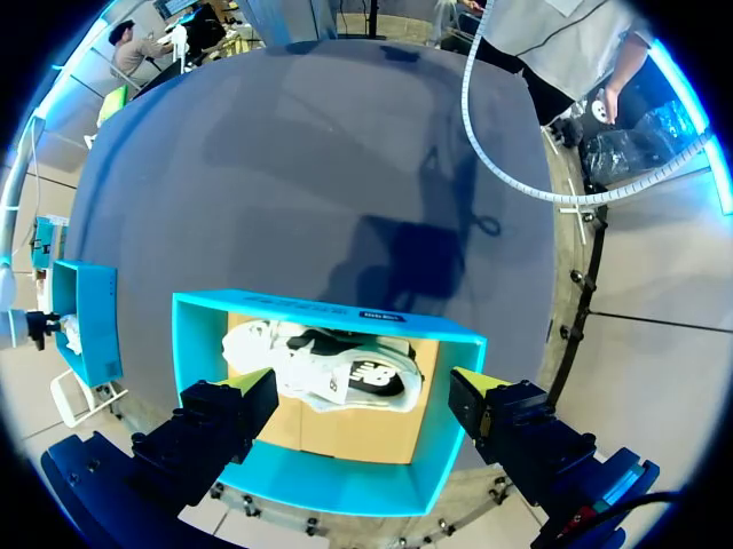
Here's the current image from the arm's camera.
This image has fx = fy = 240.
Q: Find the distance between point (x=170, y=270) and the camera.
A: approximately 0.374 metres
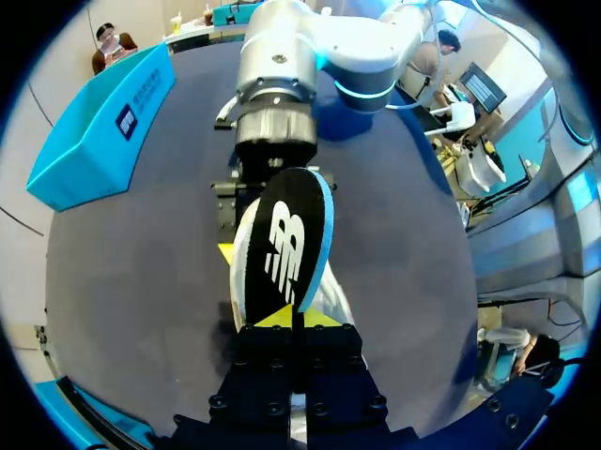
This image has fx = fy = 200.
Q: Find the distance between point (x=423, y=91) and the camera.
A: approximately 1.116 metres
